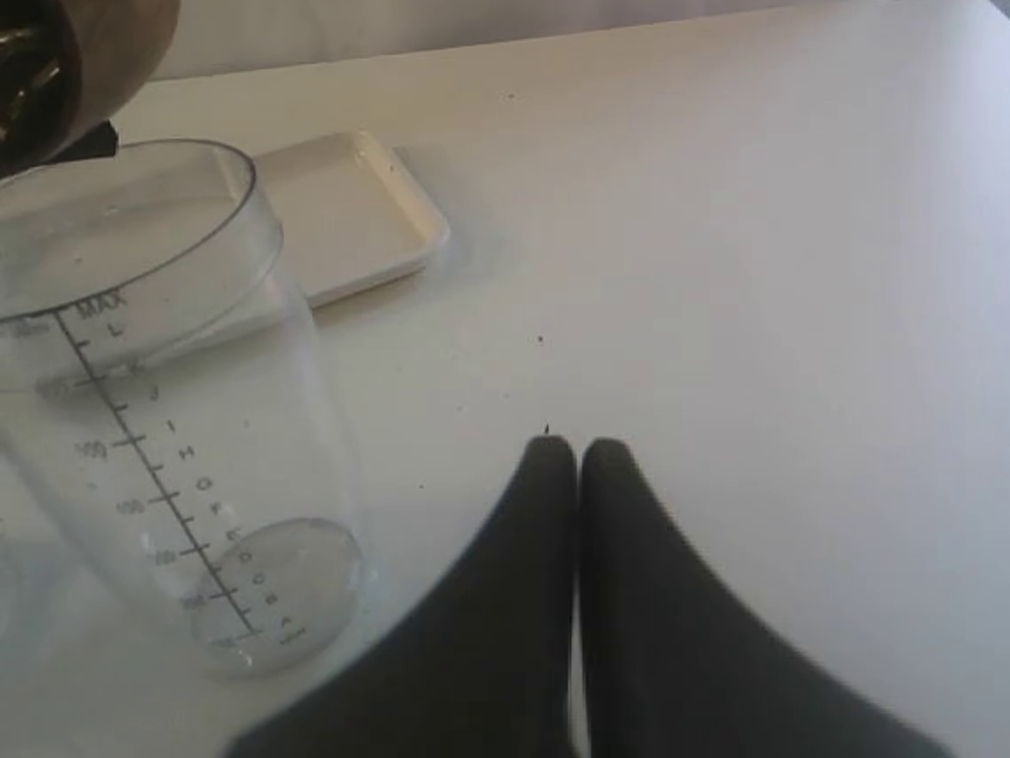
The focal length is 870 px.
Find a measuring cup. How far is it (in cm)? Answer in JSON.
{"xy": [171, 428], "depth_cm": 21.2}
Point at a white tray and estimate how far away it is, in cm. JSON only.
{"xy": [357, 215], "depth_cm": 52.1}
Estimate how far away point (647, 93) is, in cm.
61.6
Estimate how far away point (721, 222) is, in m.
0.47
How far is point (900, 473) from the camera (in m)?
0.32
